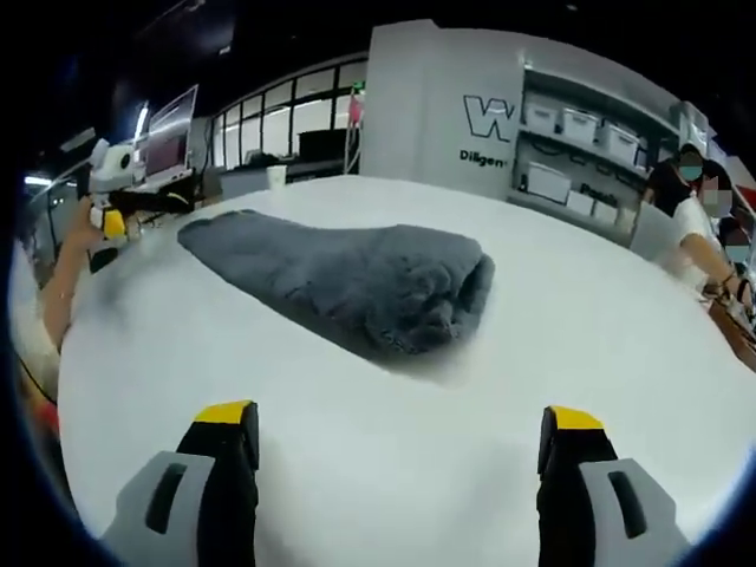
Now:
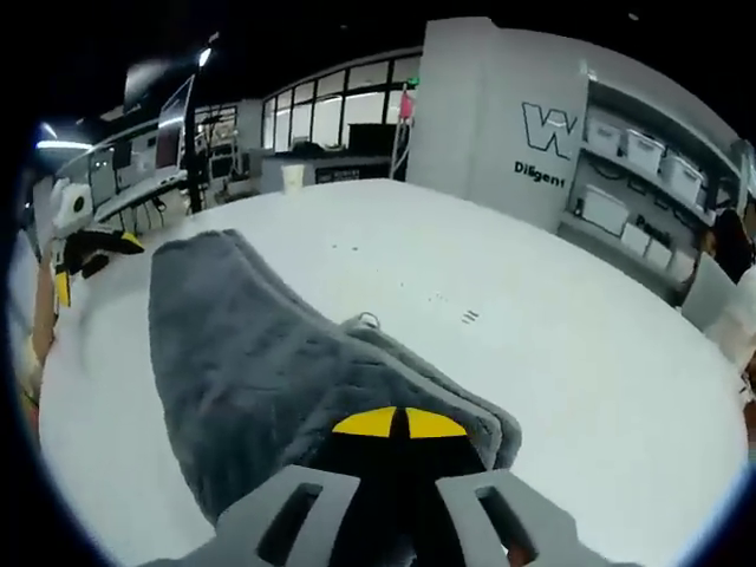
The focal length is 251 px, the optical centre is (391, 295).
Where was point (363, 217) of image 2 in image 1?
[347, 196]
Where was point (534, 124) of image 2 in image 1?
[476, 114]
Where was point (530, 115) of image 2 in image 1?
[472, 106]
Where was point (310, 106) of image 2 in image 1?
[258, 120]
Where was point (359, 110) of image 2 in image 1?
[307, 119]
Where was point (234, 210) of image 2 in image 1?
[233, 203]
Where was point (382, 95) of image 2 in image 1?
[328, 101]
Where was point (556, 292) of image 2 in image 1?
[502, 225]
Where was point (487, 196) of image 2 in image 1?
[437, 185]
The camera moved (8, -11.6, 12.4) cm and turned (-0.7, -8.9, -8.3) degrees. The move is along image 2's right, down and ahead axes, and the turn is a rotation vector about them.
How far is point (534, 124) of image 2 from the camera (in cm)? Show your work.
Same point in image 1: (476, 114)
Lens distortion: too large to triangulate
Depth by eye ≈ 163.1 cm
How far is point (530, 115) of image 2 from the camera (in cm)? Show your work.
Same point in image 1: (472, 106)
Lens distortion: too large to triangulate
Depth by eye ≈ 160.3 cm
